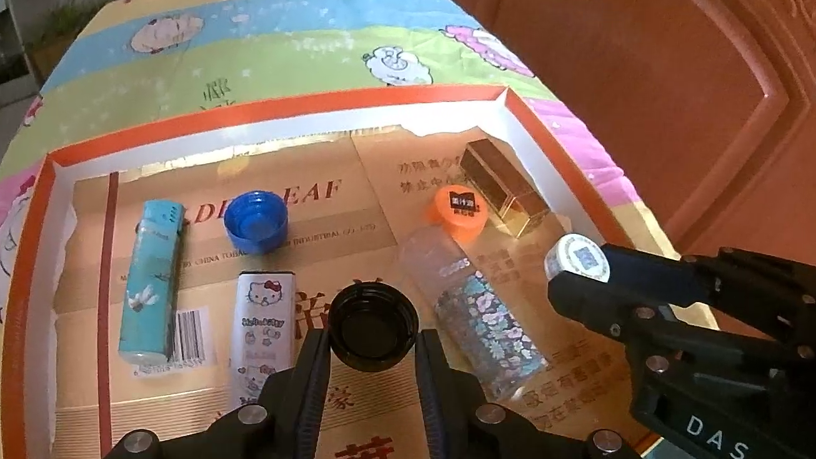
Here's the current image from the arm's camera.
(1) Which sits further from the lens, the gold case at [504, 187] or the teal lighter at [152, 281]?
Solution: gold case
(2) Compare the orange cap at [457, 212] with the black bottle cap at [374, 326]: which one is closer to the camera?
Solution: black bottle cap
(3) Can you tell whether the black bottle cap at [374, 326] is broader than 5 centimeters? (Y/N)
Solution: N
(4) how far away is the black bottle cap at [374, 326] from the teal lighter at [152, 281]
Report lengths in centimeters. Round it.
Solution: 10
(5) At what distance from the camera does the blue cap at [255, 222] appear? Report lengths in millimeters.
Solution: 179
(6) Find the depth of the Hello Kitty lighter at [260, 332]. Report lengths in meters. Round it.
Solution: 0.14
